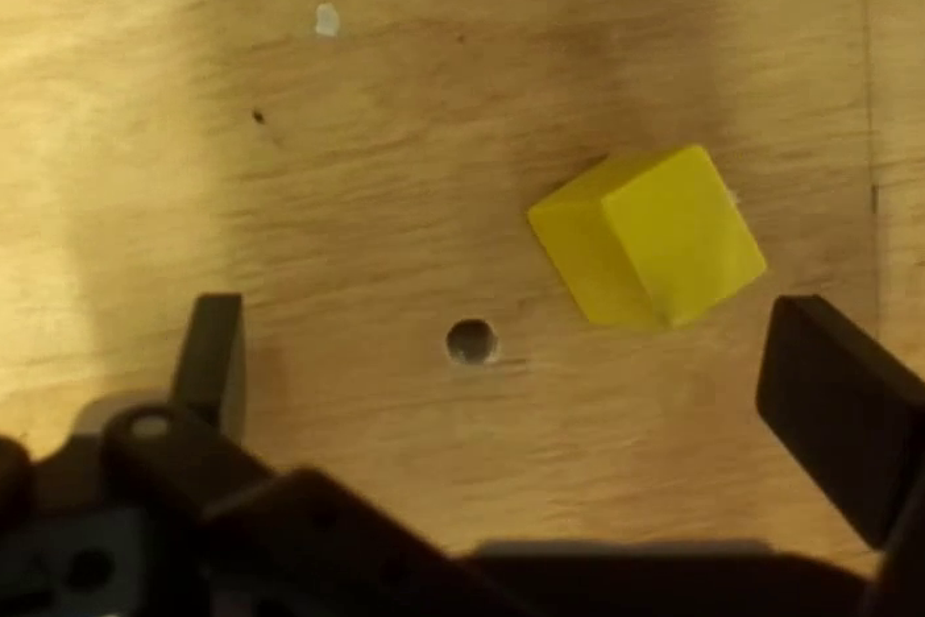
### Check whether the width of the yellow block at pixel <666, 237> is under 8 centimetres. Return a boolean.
true

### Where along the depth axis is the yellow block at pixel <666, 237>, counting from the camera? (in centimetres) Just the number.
16.6

